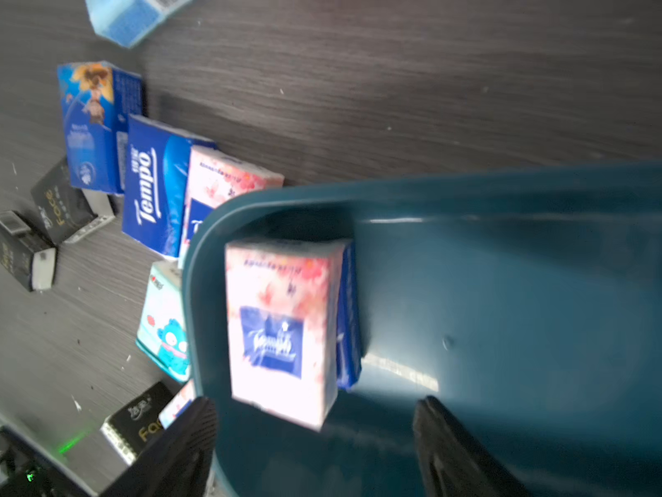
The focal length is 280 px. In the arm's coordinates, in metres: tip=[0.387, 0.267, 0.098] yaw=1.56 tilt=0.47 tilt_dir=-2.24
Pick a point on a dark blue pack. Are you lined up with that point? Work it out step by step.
Dark blue pack: pixel (348, 322)
Where the gripper would land: (374, 315)
Gap right in the image ≈ -0.009 m
Gap up in the image ≈ 0.005 m, after correcting for the viewing angle (in raw pixels, the point is below the landing spot)
Image right, in the arm's axes = (cos(yaw), sin(yaw)) = (cos(1.56), sin(1.56)) = (0.011, 1.000)
Image up, in the arm's axes = (-sin(yaw), cos(yaw)) = (-1.000, 0.011)
Move = gap right · image right + gap up · image up = -0.009 · (0.011, 1.000) + 0.005 · (-1.000, 0.011) = (-0.005, -0.009) m
Target = tip + move = (0.387, 0.267) + (-0.005, -0.009) = (0.382, 0.258) m
Distance to move = √((-0.005)² + (-0.009)²) = 0.010 m
Lined up (within 0.02 m)? 0.010 < 0.02, so yes
